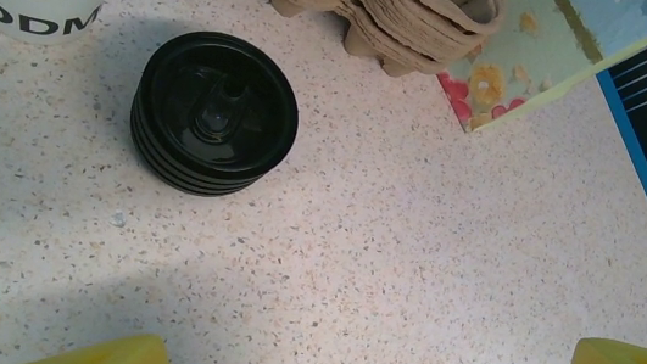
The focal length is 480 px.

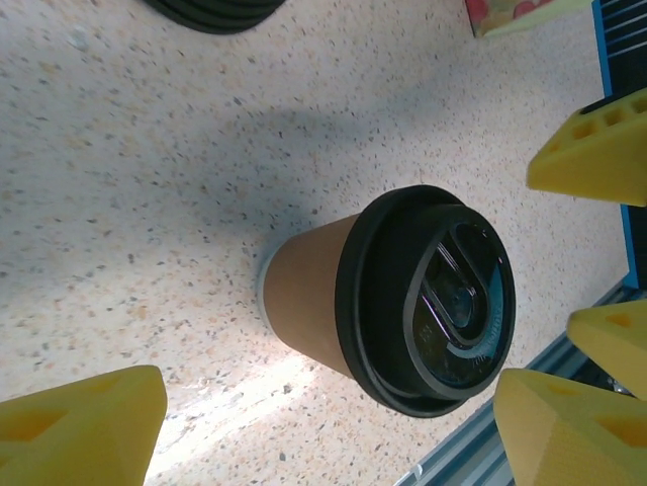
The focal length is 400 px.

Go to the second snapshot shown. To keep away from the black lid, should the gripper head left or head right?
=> left
